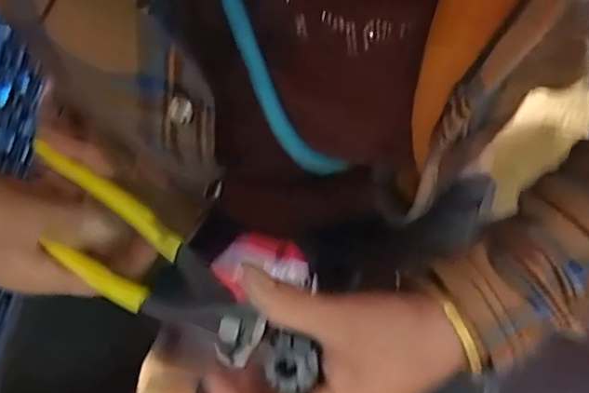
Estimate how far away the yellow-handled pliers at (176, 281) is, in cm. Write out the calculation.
Edges: (34, 146), (268, 330)
Physical span across the line of sight ~ 14.9 cm
Apparent span = sqrt((268 - 34)**2 + (330 - 146)**2) = 298 px
Focal length ~ 560 px
Distance = focal length * physical span / apparent span = 560 * 14.9 / 298 = 28.0 cm
